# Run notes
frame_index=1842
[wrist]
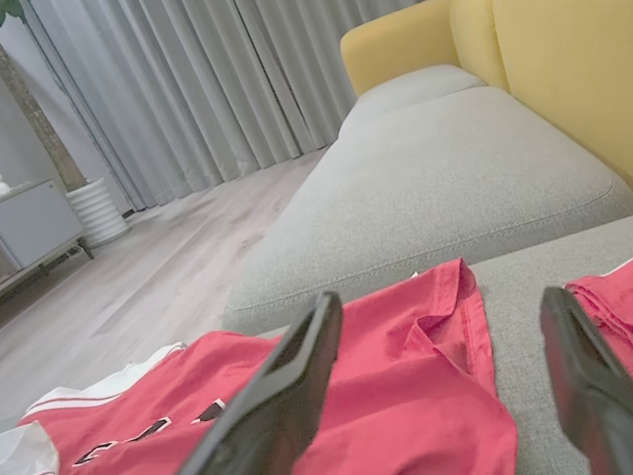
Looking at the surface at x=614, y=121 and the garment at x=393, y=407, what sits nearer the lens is the garment at x=393, y=407.
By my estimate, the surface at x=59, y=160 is 11 ft from the camera.
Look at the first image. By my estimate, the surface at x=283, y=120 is 12 ft from the camera.
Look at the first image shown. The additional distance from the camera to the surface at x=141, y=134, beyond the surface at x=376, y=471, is 12 ft.
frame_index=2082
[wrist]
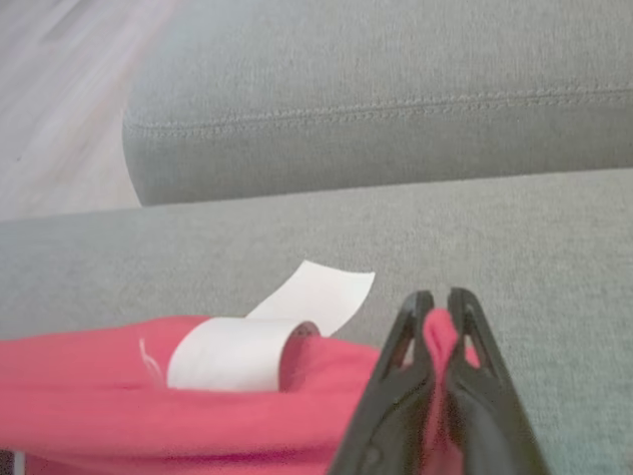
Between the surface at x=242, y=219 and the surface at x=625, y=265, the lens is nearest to the surface at x=625, y=265.
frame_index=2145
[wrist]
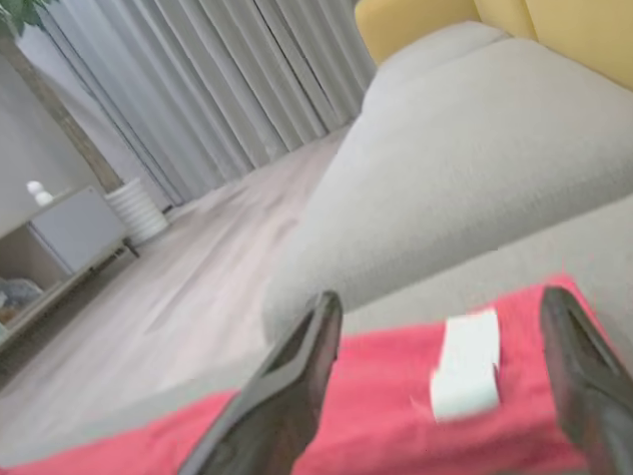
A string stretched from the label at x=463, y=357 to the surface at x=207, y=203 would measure 11 ft.
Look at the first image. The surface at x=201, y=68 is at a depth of 12 ft.
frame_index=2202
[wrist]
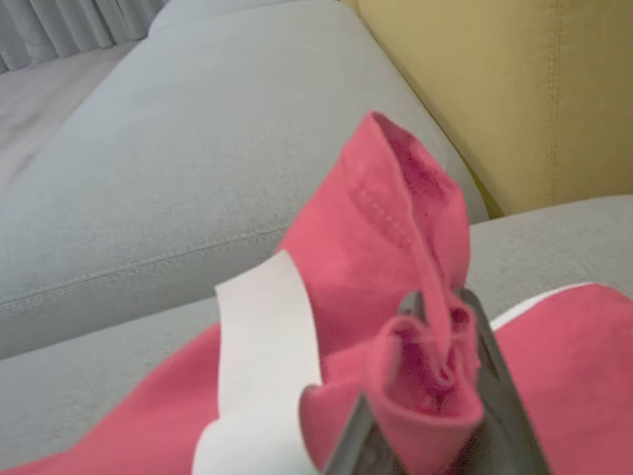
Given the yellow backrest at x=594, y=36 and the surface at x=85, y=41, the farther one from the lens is the surface at x=85, y=41.
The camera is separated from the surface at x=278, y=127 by 2 ft.
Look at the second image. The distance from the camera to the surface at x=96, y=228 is 1 ft.
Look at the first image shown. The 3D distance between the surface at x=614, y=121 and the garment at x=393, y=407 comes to 2 ft.
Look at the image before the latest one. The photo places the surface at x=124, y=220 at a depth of 11 ft.
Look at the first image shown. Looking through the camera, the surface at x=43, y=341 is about 7 ft away.
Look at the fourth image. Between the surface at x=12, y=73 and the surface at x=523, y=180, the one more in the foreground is the surface at x=523, y=180.
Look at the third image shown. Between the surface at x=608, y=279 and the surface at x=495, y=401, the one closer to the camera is the surface at x=495, y=401.
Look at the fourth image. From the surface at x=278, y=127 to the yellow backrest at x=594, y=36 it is 1 ft.
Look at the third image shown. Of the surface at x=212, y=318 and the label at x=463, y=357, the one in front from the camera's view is the label at x=463, y=357.
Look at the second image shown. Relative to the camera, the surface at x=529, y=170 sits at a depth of 1 ft.
